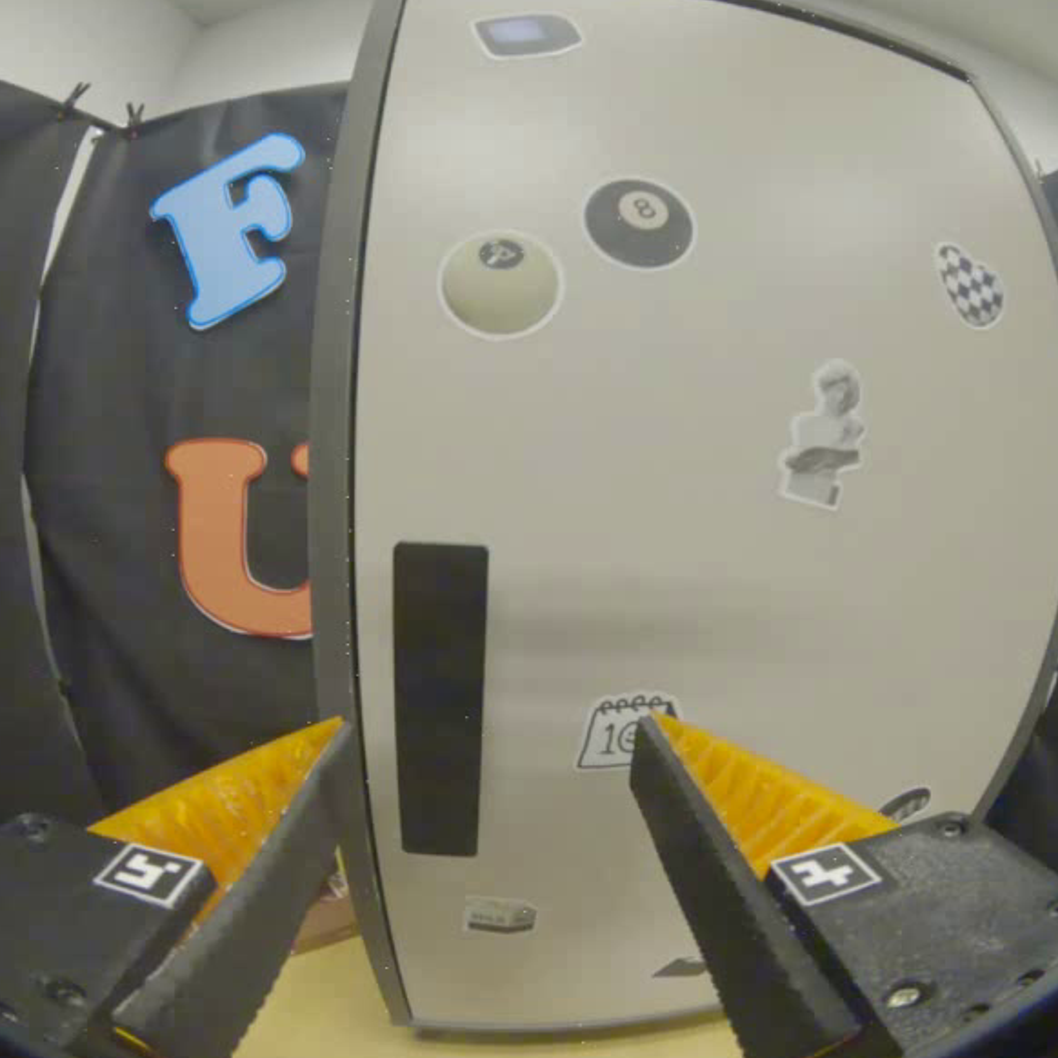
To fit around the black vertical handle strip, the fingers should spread 34 mm.
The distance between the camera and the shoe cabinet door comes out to 207 mm.
